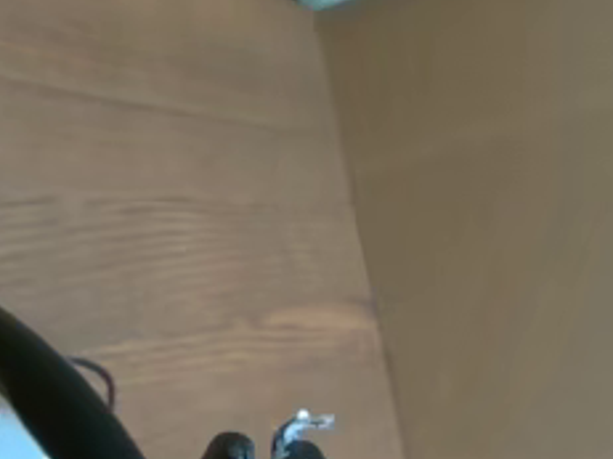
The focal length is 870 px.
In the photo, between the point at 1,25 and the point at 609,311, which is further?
the point at 609,311

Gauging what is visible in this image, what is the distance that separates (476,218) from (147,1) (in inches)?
17.77

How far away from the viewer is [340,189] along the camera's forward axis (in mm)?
1056

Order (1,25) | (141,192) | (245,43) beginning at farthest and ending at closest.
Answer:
(245,43) → (141,192) → (1,25)

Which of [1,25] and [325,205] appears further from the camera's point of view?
[325,205]

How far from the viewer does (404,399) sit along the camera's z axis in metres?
1.057

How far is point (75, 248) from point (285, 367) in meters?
0.291

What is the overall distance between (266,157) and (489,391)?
37.1cm

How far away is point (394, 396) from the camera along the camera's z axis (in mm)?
1064

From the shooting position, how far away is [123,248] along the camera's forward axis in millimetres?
704

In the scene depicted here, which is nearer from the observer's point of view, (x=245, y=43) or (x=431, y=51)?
(x=245, y=43)

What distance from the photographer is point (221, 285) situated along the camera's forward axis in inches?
31.90

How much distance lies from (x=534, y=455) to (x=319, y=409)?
0.257 metres

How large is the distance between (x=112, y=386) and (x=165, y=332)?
8.0cm

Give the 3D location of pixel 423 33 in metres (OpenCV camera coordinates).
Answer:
(0.139, -0.237, 1.032)

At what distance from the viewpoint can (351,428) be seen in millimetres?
960

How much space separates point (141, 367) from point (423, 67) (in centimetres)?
53.0

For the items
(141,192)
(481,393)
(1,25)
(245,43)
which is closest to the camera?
(1,25)

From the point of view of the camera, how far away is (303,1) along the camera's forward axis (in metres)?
1.078

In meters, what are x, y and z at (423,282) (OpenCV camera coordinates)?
(0.137, 0.062, 1.040)

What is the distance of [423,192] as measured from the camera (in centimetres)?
103.7

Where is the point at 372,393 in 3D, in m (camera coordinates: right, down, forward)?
(0.075, 0.189, 1.019)

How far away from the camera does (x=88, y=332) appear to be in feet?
2.141
